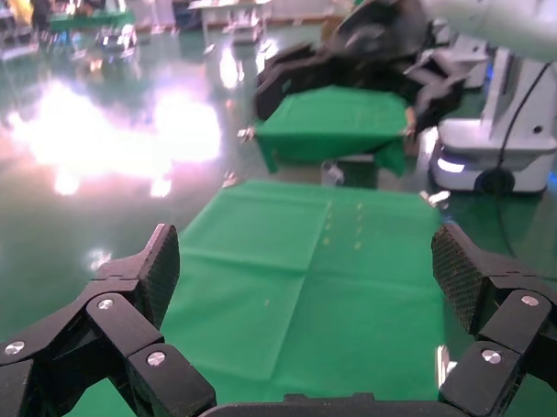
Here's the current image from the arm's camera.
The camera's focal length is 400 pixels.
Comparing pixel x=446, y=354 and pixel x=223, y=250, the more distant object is pixel x=223, y=250.
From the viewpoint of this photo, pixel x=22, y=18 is 566.2 cm away.
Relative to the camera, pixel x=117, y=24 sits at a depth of 573.8 cm.
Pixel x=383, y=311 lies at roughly 76.1 cm from the camera.
